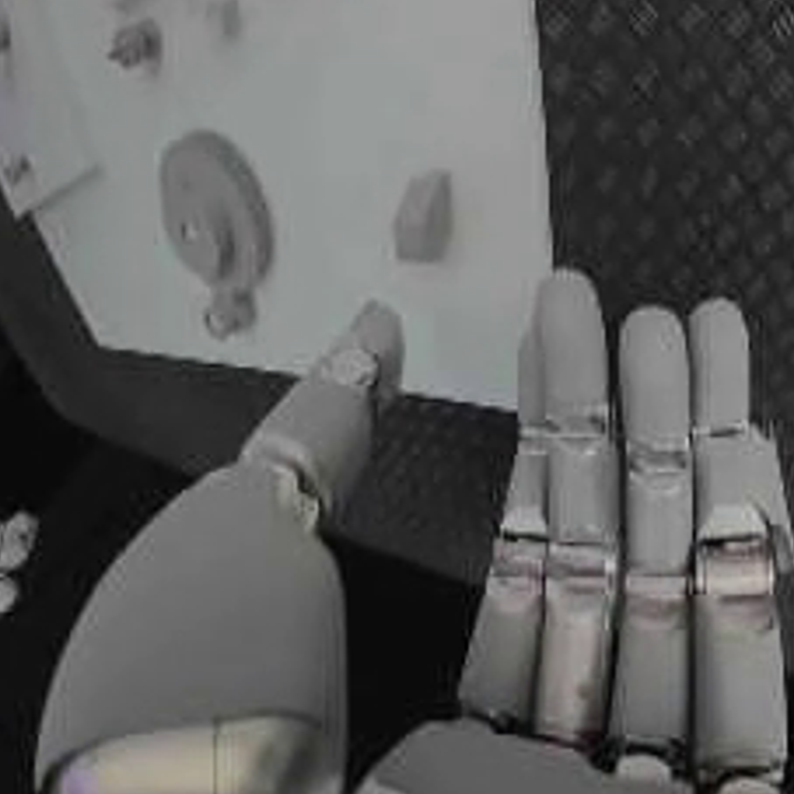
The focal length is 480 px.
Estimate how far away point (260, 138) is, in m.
0.161
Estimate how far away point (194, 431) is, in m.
0.364
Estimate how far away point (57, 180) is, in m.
0.211
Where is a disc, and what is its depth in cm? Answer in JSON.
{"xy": [218, 204], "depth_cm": 17.3}
